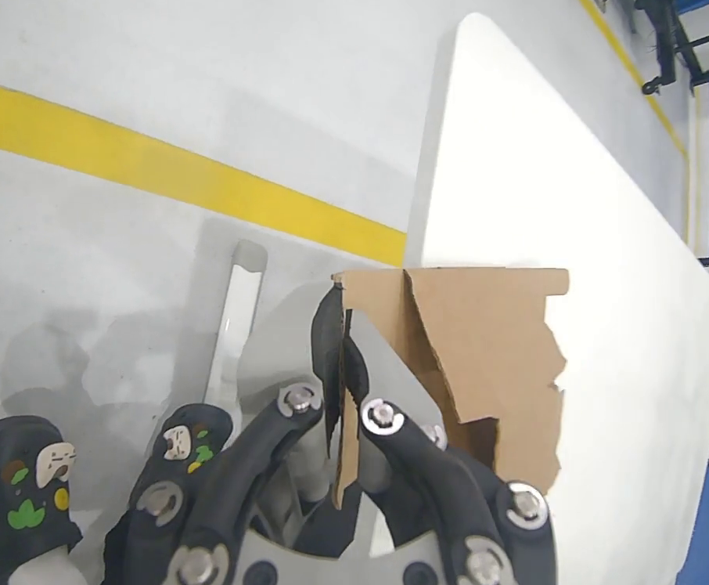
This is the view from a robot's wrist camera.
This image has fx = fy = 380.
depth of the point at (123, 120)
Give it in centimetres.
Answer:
65.6 cm
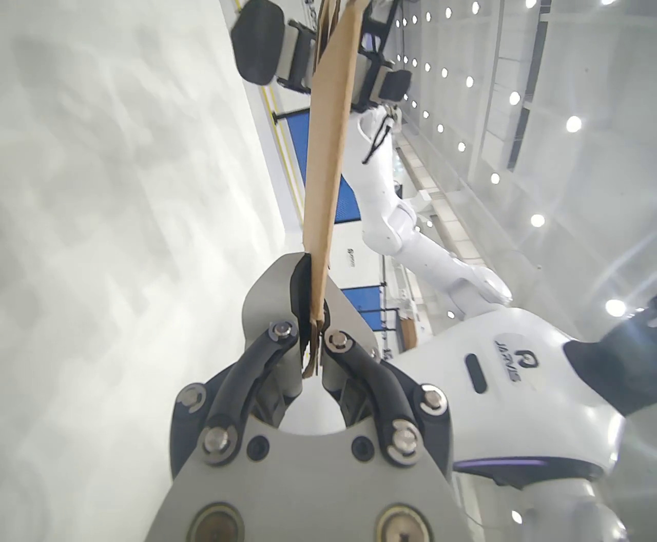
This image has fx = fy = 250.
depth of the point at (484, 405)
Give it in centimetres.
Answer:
37.4 cm
